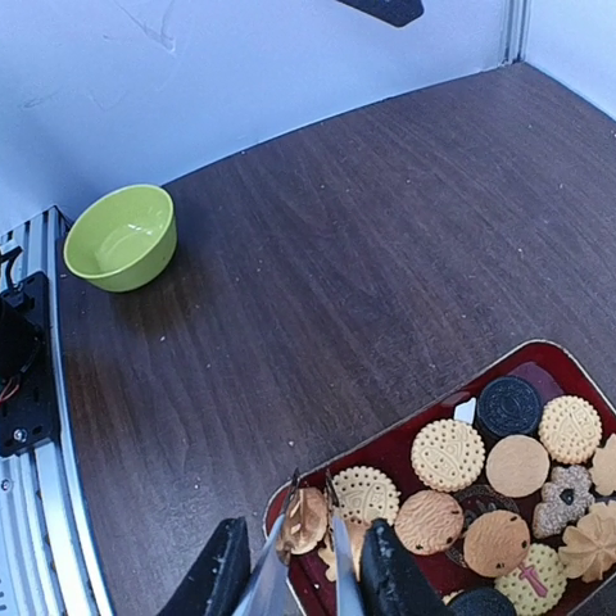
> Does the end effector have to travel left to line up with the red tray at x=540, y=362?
no
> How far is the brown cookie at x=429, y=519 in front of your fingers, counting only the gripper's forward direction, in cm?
Close to 10.2 centimetres.
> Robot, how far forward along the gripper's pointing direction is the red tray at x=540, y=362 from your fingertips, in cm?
Estimated 17.5 centimetres.
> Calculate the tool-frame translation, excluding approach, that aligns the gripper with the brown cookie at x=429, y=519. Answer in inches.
The gripper should go 3.1 inches right and 5.0 inches down.
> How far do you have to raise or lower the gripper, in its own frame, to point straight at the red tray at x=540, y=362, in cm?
The TCP, moving up or down in the gripper's own frame to center on the red tray at x=540, y=362, needs to go 6.2 centimetres down.
